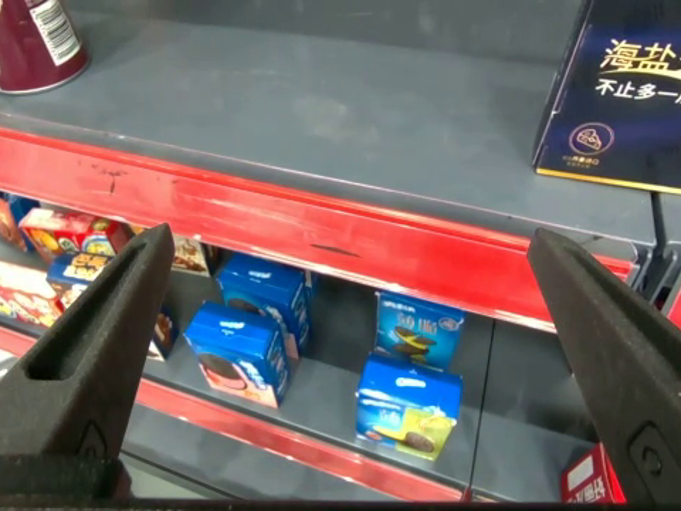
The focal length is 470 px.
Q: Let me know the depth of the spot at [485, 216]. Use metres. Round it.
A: Looks like 0.21 m.
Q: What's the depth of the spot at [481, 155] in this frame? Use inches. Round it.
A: Close to 9 in.
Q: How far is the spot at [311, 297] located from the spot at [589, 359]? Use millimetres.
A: Roughly 532 mm.
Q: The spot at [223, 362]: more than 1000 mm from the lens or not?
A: no
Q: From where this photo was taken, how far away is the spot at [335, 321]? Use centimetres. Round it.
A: I'd estimate 64 cm.
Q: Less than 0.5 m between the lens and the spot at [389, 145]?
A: yes
